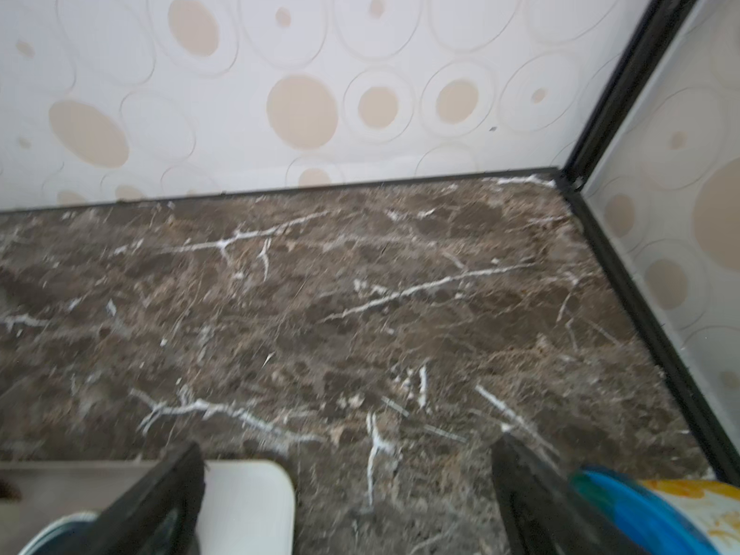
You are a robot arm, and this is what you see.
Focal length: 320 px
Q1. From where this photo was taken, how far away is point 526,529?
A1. 3.3 inches

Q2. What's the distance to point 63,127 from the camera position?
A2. 17.5 inches

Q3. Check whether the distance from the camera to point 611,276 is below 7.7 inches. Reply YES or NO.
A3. NO

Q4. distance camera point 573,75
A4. 17.0 inches

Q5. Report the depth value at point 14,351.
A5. 14.4 inches

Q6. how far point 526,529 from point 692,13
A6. 20.5 inches

